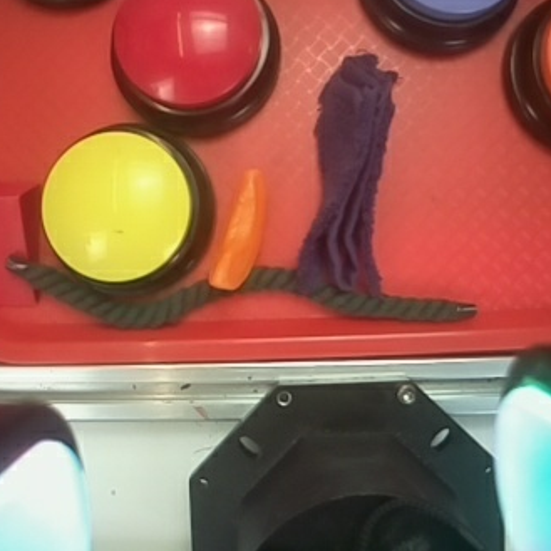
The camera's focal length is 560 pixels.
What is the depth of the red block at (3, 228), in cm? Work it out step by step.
Real size ≈ 6.4 cm
Endpoints: (3, 183), (3, 305)
Size in pixels = 305 − 183 = 122 px
Distance = focal length × real size ÷ size in pixels = 560 × 6.4 ÷ 122 = 29.4 cm
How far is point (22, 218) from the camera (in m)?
0.272
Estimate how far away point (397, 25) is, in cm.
28.2
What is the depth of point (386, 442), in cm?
24.9
